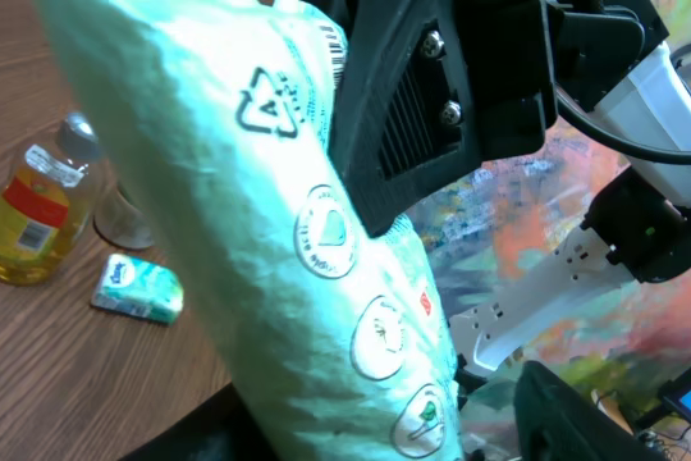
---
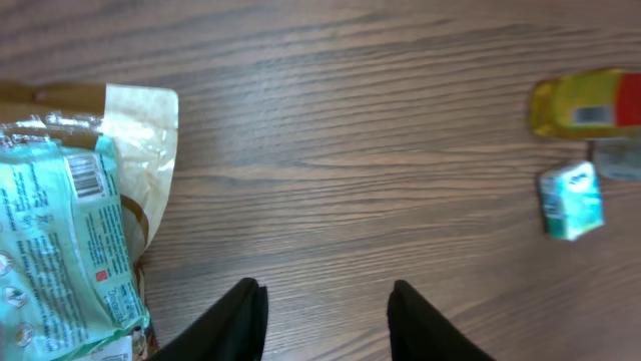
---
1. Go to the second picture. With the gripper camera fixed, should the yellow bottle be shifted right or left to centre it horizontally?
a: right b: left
b
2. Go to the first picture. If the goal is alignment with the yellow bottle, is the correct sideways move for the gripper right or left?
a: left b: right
a
